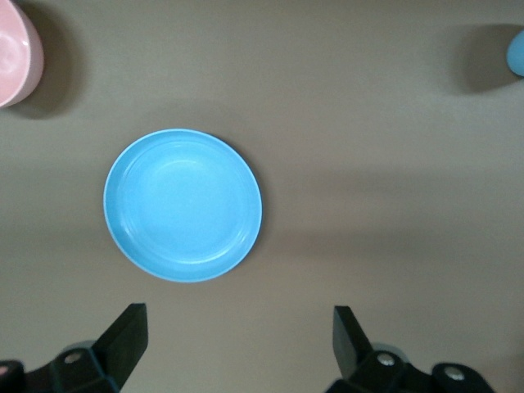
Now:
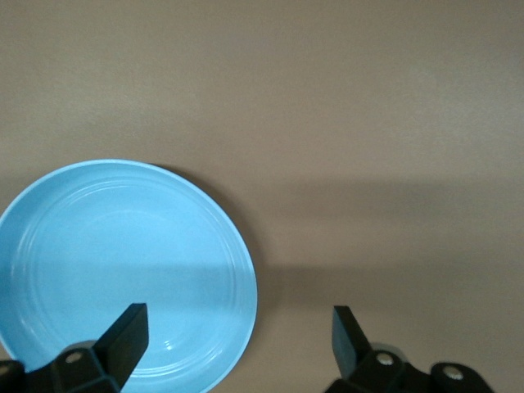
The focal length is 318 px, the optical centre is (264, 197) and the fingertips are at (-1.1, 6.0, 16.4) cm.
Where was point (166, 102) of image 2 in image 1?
[207, 95]
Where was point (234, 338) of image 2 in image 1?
[241, 247]
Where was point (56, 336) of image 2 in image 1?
[139, 234]
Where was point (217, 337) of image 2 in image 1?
[231, 245]
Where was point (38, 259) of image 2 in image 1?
[131, 187]
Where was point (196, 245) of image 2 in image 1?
[226, 185]
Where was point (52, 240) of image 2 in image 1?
[140, 177]
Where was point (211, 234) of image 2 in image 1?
[236, 178]
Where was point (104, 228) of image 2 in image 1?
[170, 171]
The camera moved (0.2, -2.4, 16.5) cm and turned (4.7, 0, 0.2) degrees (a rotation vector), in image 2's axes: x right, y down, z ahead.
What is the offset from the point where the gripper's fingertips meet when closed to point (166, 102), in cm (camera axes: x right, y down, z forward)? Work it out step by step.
Match in image 1: (207, 95)
Lens distortion: small
With the camera's turn undone = (207, 95) rotated by (-4.7, 0, -0.2) degrees = (208, 123)
Parallax in x = 208 - 166 = 42 px
Pixels from centre = 208 - 264 = -56 px
Depth = (focal length * move right - pixels from centre * move ahead) / parallax = (318 * 0.2 - (-56) * 16.5) / 42 = (63.6 - (-924)) / 42 = 987.6 / 42 = 23.5 cm
Right of the camera = (x - centre x) * depth / focal length = (166 - 264) * 23.5 / 318 = -7.2 cm
Down from the camera = (y - centre y) * depth / focal length = (102 - 197) * 23.5 / 318 = -7.0 cm
From the fingertips = (right, down, depth) - fingertips = (-7.2, -7.0, 23.5) - (-1.1, 6.0, 16.4) = (-6.1, -13.0, 7.1) cm
If I closed now, would that point be between the fingertips? no
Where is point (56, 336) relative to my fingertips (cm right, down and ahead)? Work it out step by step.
Match in image 1: (139, 234)
Lens distortion: small
With the camera's turn undone = (139, 234) rotated by (-4.7, 0, -0.2) degrees = (138, 261)
Parallax in x = 138 - 56 = 82 px
Pixels from centre = 138 - 264 = -126 px
Depth = (focal length * move right - pixels from centre * move ahead) / parallax = (318 * 0.2 - (-126) * 16.5) / 82 = (63.6 - (-2079)) / 82 = 2142.6 / 82 = 26.1 cm
Right of the camera: about -17.3 cm
Down from the camera: about 11.5 cm
From the fingertips = (right, down, depth) - fingertips = (-17.3, 11.5, 26.1) - (-1.1, 6.0, 16.4) = (-16.2, 5.5, 9.7) cm
If I closed now, would that point be between the fingertips? no
